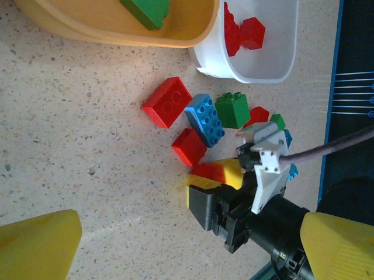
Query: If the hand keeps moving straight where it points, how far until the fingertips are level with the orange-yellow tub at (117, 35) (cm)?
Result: 9.1
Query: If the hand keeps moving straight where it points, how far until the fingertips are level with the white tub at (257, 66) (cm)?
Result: 29.1
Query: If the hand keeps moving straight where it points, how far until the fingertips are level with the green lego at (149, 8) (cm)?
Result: 17.7
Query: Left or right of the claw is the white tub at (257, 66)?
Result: right
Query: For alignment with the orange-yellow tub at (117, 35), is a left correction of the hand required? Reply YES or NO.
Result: YES
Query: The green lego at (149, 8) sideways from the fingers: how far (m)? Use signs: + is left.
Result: +0.040
